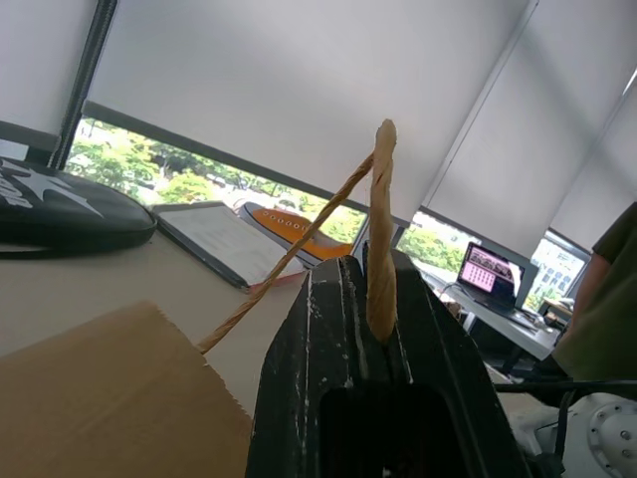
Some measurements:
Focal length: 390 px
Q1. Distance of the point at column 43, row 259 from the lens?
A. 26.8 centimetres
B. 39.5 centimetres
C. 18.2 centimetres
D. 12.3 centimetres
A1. B

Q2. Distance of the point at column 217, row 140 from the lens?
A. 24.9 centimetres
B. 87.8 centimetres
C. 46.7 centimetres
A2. B

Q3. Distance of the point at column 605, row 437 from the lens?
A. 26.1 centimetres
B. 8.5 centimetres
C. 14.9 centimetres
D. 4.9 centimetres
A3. A

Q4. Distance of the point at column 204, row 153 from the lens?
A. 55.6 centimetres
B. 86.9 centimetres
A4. B

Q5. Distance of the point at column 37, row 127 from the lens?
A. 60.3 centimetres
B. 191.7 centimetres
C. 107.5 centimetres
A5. A

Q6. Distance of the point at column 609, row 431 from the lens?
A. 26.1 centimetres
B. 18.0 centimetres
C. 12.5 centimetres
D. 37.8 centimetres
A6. A

